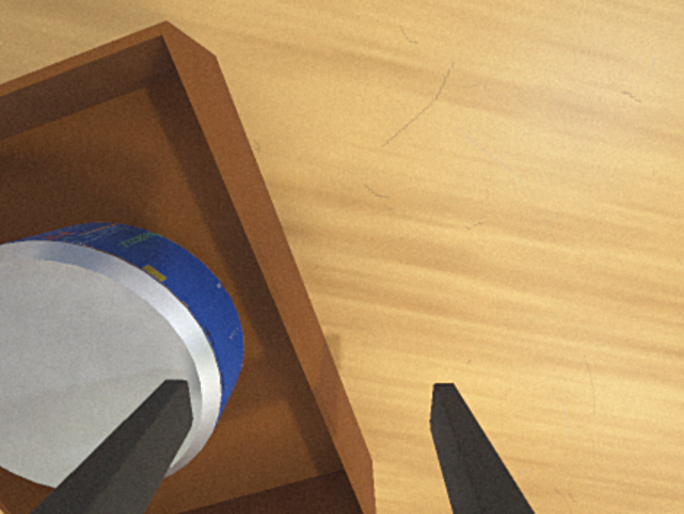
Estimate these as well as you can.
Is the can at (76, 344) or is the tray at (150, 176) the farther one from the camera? The tray.
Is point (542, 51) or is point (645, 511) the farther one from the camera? Point (645, 511).
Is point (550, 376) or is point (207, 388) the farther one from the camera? Point (550, 376).
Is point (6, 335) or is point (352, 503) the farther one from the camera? Point (352, 503).
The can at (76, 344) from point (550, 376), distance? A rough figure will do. 17 centimeters.
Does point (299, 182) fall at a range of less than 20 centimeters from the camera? Yes.
